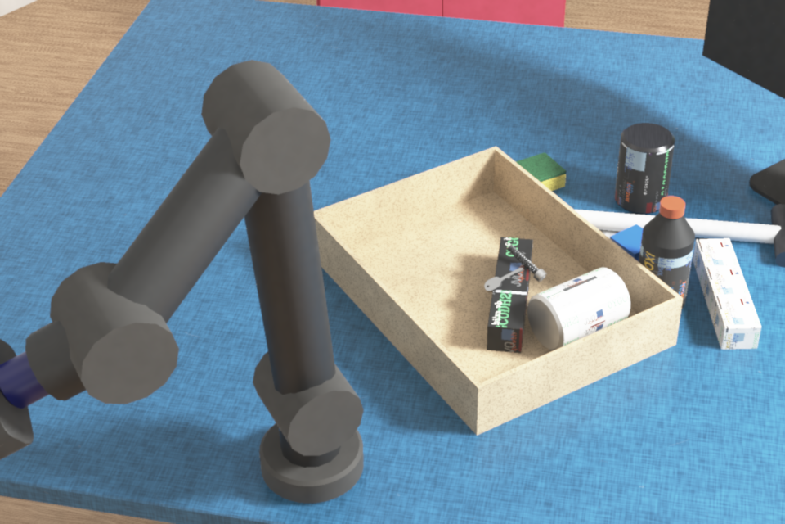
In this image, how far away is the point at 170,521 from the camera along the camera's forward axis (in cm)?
152.2

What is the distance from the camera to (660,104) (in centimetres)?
215.7

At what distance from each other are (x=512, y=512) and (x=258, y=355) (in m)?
0.40

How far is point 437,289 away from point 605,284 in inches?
9.17

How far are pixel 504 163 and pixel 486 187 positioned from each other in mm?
57

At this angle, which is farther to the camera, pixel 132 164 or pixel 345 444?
pixel 132 164

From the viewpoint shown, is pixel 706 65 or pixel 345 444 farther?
pixel 706 65

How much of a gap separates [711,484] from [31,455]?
77.4 centimetres

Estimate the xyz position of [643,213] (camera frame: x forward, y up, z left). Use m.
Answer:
(1.920, 0.069, -0.354)

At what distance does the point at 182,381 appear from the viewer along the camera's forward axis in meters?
1.67

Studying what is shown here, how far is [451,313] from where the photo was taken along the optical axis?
5.762 ft

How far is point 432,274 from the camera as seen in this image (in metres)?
1.82

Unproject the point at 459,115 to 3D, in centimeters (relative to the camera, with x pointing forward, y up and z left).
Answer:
(214.1, 23.1, -10.5)

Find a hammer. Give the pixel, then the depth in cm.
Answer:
[706, 228], 186.1 cm

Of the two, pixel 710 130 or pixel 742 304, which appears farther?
pixel 710 130

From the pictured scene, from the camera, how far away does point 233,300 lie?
1.79m

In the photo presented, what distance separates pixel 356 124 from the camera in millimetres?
2123

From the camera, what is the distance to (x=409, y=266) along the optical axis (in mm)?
1834
